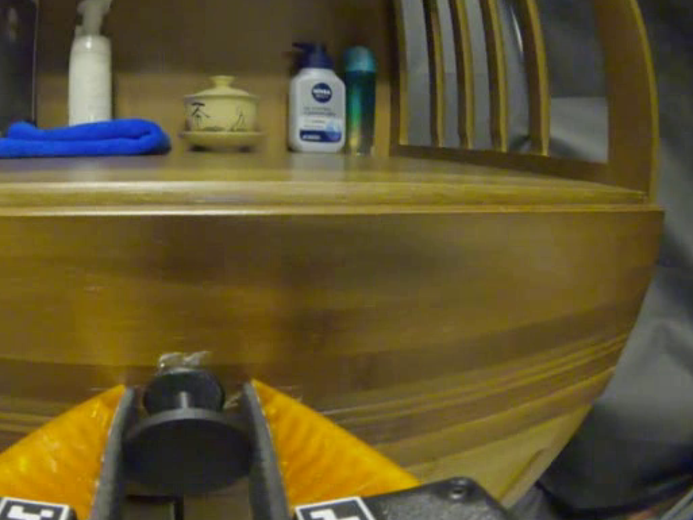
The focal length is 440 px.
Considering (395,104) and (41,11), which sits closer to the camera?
(41,11)

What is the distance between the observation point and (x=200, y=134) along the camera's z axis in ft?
1.217

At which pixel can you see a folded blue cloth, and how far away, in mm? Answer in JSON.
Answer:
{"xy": [81, 138], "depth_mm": 270}

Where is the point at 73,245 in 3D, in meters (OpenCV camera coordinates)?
(-0.077, -0.004, 0.106)

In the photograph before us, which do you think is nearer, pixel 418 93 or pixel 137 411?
pixel 137 411

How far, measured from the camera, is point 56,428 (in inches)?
3.65

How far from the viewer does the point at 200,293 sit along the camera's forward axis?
0.125m

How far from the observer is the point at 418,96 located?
1.521 ft

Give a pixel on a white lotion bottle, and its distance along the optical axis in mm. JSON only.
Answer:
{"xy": [316, 103], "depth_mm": 440}

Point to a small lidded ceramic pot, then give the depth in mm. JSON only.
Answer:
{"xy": [219, 110], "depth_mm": 365}

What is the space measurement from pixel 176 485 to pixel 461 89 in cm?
40.8

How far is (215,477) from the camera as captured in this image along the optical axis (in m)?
0.105

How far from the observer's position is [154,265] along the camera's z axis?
0.384ft

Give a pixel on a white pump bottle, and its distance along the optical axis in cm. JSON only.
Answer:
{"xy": [91, 66], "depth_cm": 32.9}

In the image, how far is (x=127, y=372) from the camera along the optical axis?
0.405 feet

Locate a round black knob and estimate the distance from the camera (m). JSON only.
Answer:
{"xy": [184, 436], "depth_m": 0.100}

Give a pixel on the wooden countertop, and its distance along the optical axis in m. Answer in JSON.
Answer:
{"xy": [427, 191], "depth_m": 0.152}

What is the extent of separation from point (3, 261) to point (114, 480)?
80mm

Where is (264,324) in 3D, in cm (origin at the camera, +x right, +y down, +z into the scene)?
(-2.5, 2.4, 13.6)

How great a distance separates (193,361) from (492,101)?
1.104 ft

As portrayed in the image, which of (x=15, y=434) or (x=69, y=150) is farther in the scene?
(x=69, y=150)

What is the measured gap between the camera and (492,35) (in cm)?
31.5

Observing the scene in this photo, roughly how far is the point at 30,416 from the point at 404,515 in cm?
13.0
